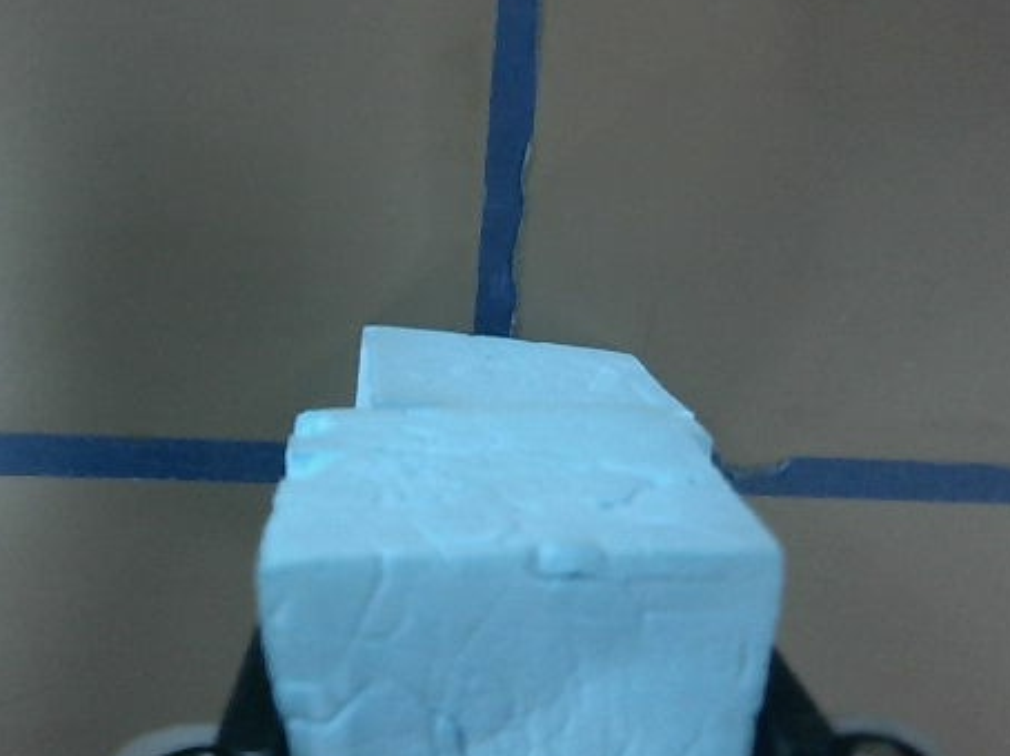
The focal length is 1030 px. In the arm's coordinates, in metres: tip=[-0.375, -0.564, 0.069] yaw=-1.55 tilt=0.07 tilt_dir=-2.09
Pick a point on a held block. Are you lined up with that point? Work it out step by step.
Held block: pixel (519, 621)
Spot straight below the gripper: (504, 658)
Gap right in the image ≈ -0.003 m
Gap up in the image ≈ 0.022 m
Image right, in the arm's axes = (cos(yaw), sin(yaw)) = (cos(-1.55), sin(-1.55)) = (0.021, -1.000)
Image up, in the arm's axes = (-sin(yaw), cos(yaw)) = (1.000, 0.021)
Move = gap right × image right + gap up × image up = -0.003 × (0.021, -1.000) + 0.022 × (1.000, 0.021) = (0.022, 0.003) m
Target = tip + move = (-0.375, -0.564) + (0.022, 0.003) = (-0.353, -0.561) m
Distance to move = √(0.022² + 0.003²) = 0.022 m
Lined up (within 0.02 m)? 0.022 ≥ 0.02, so no
